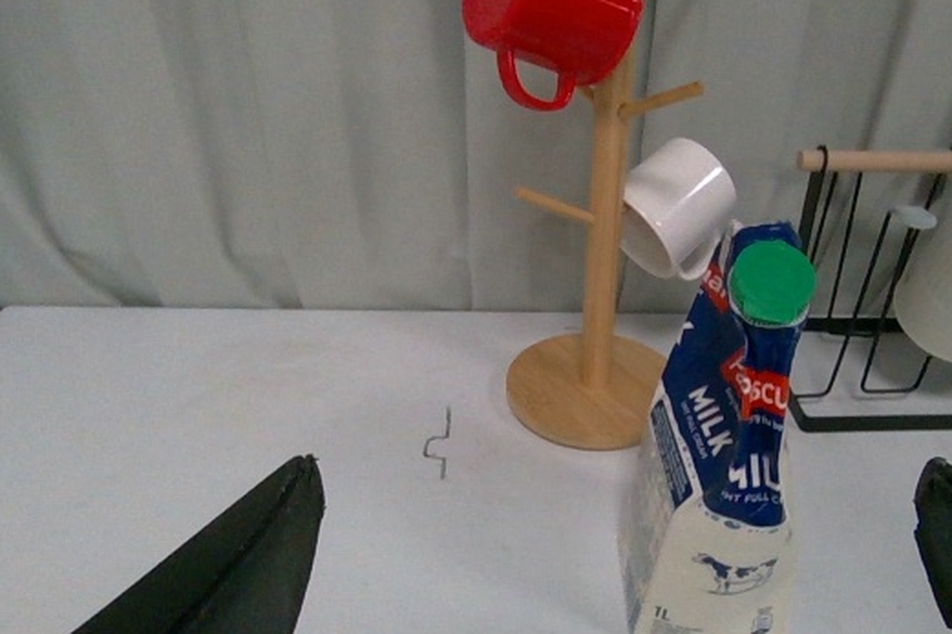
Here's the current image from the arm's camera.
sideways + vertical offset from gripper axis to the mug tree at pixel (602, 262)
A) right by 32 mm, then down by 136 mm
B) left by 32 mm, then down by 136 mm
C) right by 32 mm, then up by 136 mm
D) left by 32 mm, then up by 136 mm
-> A) right by 32 mm, then down by 136 mm
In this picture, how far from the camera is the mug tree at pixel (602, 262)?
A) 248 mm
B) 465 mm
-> B) 465 mm
